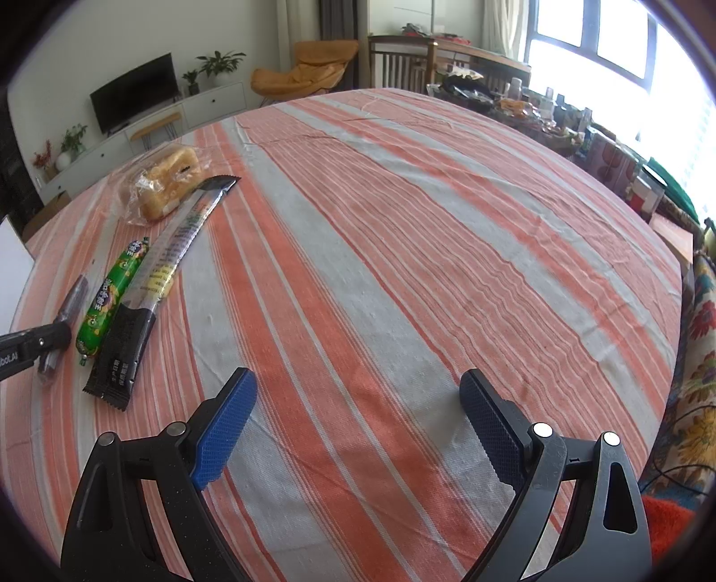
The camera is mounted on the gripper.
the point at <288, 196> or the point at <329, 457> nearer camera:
point at <329, 457>
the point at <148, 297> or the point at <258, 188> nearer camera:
point at <148, 297>
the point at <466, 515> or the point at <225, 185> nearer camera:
point at <466, 515>
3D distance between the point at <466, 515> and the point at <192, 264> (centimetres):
21.3
